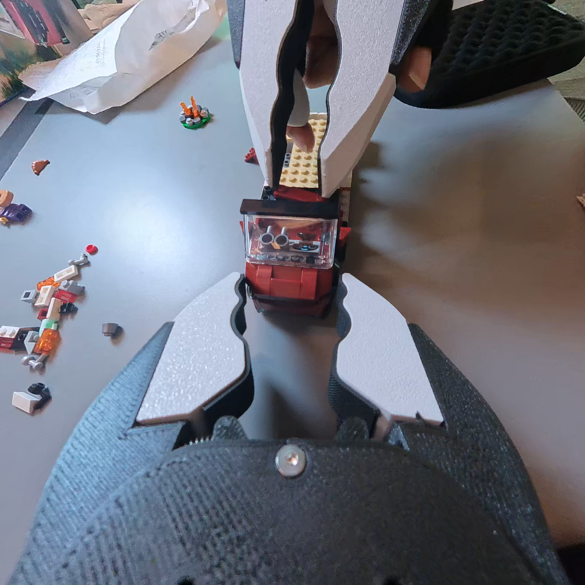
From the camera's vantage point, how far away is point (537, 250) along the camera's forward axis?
158 millimetres

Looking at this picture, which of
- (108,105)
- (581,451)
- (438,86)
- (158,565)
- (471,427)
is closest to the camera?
(158,565)

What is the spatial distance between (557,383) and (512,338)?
0.089 feet

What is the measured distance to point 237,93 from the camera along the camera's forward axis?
0.28m

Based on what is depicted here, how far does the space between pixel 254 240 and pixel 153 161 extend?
0.20 m

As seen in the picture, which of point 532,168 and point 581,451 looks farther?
point 532,168

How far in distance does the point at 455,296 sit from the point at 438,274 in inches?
0.67

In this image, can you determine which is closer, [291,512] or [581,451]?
[291,512]

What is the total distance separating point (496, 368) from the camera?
13.3 centimetres

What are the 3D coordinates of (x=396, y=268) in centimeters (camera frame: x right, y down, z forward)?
(7.1, -1.6, 16.6)

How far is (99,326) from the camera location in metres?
0.18

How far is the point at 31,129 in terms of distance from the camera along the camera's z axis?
310mm

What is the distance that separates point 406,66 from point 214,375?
14.9cm

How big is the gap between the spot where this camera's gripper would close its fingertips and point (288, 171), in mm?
94

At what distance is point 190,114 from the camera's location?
0.27 metres

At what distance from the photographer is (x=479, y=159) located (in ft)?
0.65

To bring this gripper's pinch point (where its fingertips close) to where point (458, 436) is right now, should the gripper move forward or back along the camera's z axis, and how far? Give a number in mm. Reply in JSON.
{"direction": "back", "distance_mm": 86}

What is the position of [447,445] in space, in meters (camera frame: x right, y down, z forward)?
(0.036, 0.035, 0.056)

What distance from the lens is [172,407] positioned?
0.06m

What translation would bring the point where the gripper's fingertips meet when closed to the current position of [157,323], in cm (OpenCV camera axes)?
(-9.4, 3.1, 2.7)

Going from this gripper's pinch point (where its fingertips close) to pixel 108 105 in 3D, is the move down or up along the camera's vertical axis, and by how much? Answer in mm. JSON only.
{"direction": "up", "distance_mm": 214}

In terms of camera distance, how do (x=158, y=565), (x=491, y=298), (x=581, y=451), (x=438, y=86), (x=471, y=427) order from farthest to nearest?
(x=438, y=86) > (x=491, y=298) > (x=581, y=451) > (x=471, y=427) > (x=158, y=565)

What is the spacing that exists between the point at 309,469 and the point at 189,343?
54mm

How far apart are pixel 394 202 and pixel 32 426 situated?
286 millimetres

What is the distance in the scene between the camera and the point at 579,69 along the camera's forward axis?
1355mm

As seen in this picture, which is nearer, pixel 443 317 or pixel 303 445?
pixel 303 445

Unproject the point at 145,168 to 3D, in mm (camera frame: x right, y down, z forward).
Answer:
(-148, -125, 248)
